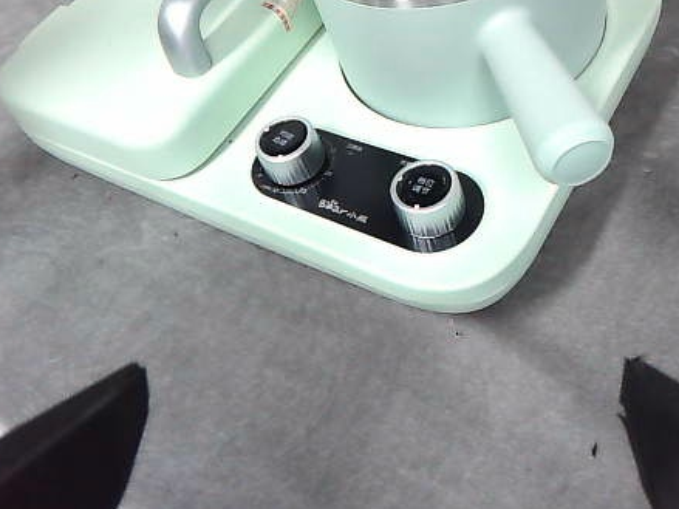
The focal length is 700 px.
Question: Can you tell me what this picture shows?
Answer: A pale mint-green cooking appliance with a pot, a covered section and two control knobs sits on a grey surface, with dark gripper fingers at the lower edges.

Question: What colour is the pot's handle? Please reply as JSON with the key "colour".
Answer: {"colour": "pale green"}

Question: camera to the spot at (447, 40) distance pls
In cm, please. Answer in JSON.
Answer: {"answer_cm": 31.2}

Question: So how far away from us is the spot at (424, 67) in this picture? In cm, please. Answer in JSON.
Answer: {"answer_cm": 33.0}

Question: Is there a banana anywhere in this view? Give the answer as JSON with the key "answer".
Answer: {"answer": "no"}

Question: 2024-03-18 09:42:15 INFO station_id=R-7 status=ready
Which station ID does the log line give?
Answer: Station R-7

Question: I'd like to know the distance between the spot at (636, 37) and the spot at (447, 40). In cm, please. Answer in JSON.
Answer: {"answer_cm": 12.2}

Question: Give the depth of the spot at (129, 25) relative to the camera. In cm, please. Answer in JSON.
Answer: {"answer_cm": 43.2}

